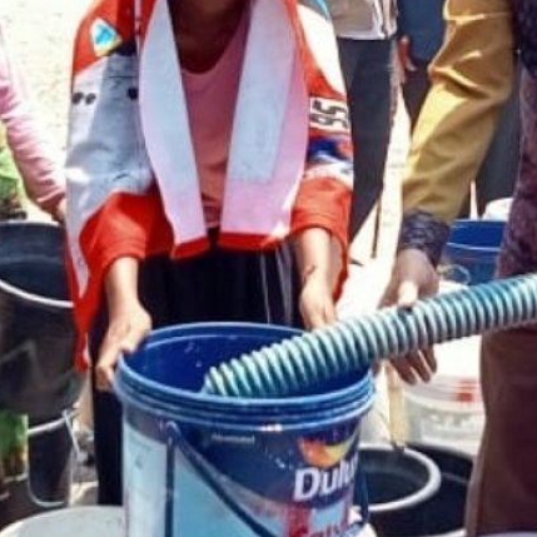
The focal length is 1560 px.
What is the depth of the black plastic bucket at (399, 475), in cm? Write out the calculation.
Edge pixels: (358, 476), (442, 476)
True size: about 16.6 cm
Size in the image = 442 - 358 = 84 px
Distance from the camera = focal length * true size / size in the image = 1560 * 16.6 / 84 = 308.3 cm
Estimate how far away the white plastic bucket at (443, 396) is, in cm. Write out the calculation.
Edge pixels: (470, 338), (470, 453)
True size: about 25.3 cm
Size in the image = 453 - 338 = 115 px
Distance from the camera = focal length * true size / size in the image = 1560 * 25.3 / 115 = 343.2 cm
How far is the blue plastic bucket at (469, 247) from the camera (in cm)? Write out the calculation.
Edge pixels: (473, 218), (473, 285)
True size: about 15.8 cm
Size in the image = 285 - 218 = 67 px
Distance from the camera = focal length * true size / size in the image = 1560 * 15.8 / 67 = 367.9 cm
